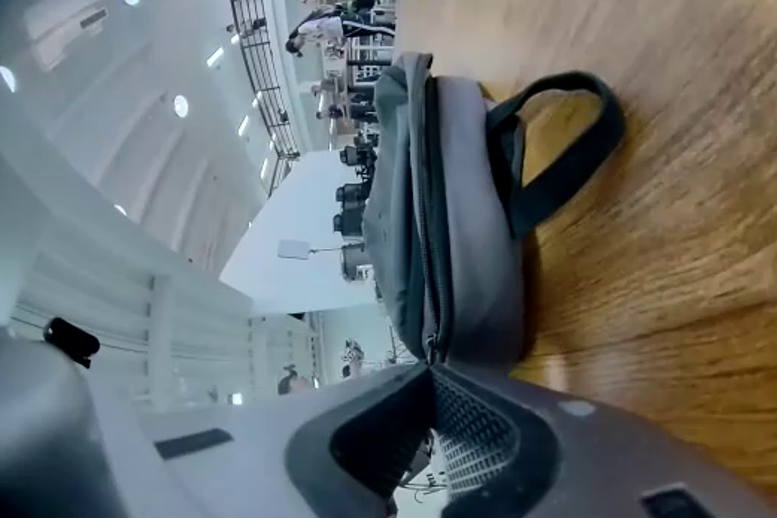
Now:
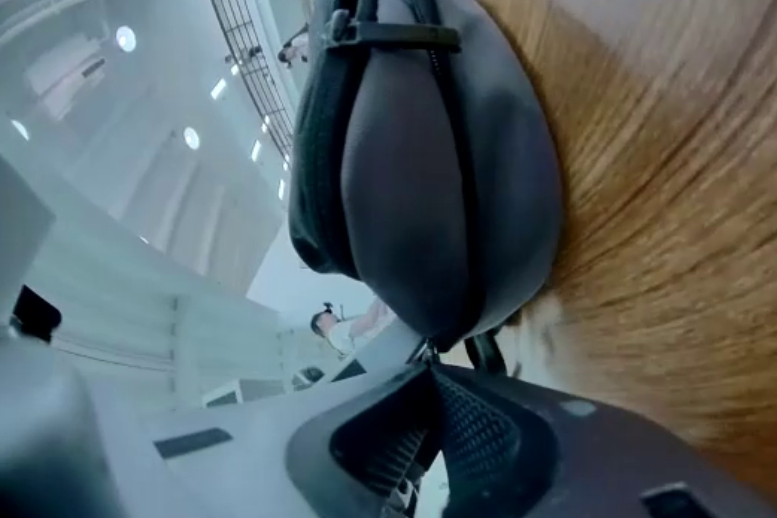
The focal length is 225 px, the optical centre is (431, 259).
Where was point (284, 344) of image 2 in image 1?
[254, 330]
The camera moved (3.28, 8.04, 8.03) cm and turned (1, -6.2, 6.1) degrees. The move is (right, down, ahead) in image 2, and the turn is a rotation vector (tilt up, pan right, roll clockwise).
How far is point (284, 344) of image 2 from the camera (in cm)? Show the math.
In image 1: (254, 330)
Lens distortion: too large to triangulate
Estimated depth ≈ 302.6 cm
